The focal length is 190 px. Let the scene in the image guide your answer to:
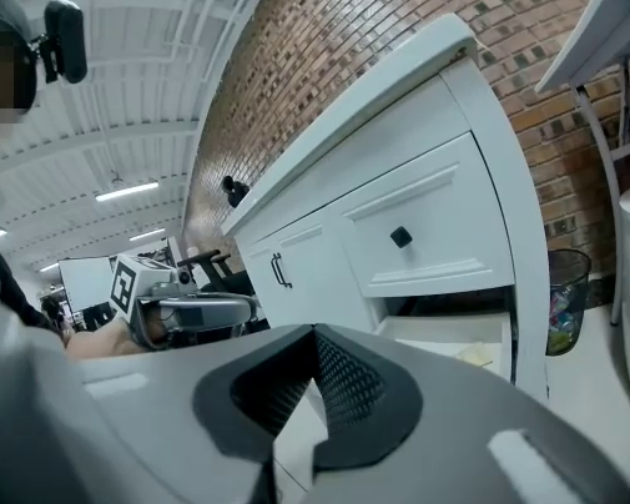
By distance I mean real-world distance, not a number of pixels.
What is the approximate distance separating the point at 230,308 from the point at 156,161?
3.96 m

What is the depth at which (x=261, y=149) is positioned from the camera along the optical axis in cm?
120.1

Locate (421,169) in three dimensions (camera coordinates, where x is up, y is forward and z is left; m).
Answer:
(0.117, 0.235, -0.154)

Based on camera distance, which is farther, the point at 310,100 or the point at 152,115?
the point at 152,115

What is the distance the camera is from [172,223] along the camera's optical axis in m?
3.98

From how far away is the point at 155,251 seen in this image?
356.9 centimetres

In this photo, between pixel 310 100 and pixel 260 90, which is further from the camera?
pixel 260 90

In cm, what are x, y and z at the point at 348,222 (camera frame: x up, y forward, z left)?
(5.8, 36.7, -6.7)

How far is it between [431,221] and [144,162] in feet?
13.47

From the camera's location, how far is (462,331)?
11.66 inches

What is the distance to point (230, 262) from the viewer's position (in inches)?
98.48

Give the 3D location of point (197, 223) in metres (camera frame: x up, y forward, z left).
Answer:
(0.553, 3.549, 2.465)

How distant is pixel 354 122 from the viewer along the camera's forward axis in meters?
0.26

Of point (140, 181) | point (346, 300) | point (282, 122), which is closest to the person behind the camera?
point (346, 300)

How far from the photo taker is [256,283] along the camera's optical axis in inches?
33.52

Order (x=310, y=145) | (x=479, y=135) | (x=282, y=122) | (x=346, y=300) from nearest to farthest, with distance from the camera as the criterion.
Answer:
1. (x=479, y=135)
2. (x=310, y=145)
3. (x=346, y=300)
4. (x=282, y=122)

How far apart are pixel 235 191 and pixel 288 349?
1.20 metres

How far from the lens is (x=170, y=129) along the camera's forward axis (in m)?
1.93

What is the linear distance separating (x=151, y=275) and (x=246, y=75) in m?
1.65

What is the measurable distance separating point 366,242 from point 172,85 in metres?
2.77

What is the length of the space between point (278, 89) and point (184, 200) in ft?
13.49

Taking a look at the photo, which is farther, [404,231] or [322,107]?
[322,107]

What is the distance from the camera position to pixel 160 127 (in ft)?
6.05
